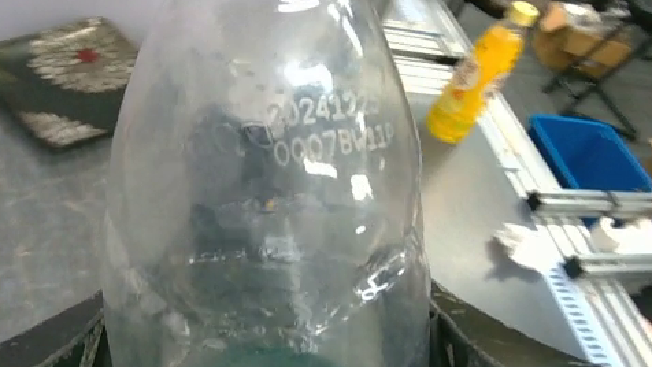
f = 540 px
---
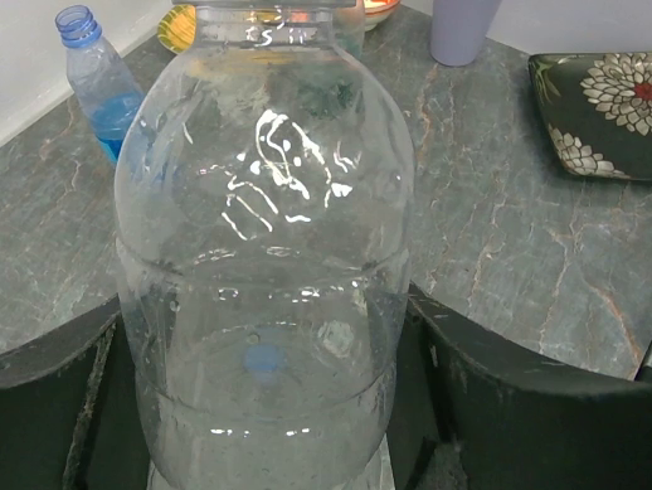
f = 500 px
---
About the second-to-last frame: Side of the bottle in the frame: right.
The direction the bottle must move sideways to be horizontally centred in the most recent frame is right.
